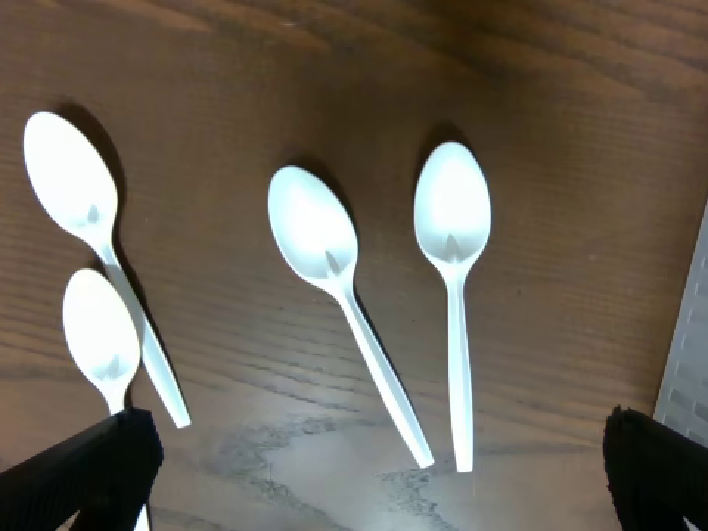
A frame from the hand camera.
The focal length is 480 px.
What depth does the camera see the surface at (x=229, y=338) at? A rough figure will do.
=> Maybe 250 millimeters.
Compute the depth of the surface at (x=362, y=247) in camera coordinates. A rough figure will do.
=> I'd say 244 millimeters.
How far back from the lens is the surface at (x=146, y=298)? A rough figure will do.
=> I'd say 250 millimeters.
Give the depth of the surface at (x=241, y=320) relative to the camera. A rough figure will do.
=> Depth: 249 millimeters.
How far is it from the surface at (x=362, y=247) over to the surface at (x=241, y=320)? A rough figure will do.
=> ~73 millimeters
